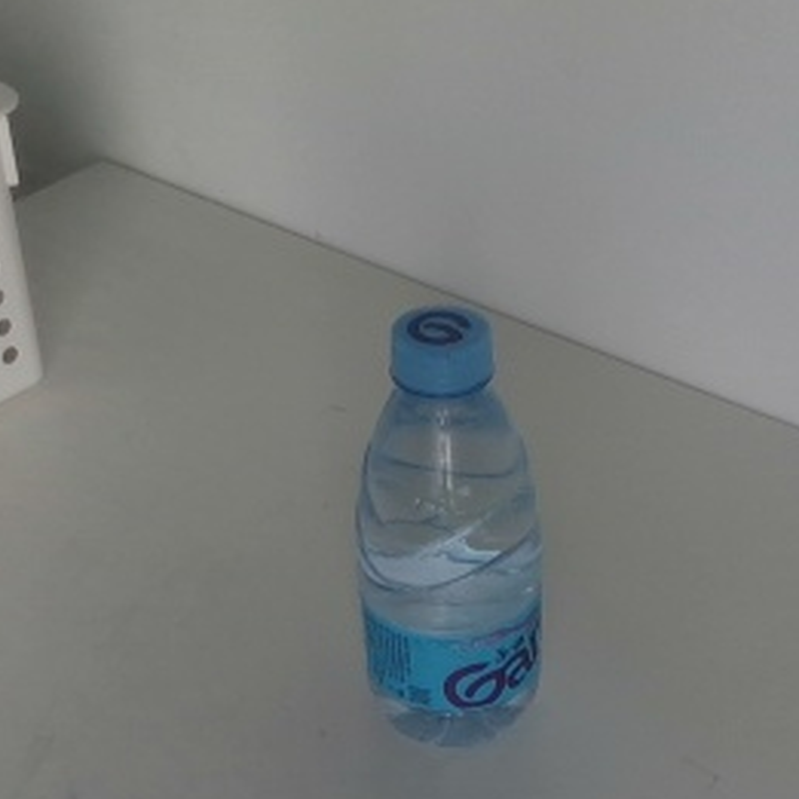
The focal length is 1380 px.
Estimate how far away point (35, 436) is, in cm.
66.2
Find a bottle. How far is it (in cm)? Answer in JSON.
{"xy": [460, 537], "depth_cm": 44.1}
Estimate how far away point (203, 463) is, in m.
0.646
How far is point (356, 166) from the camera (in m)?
0.738
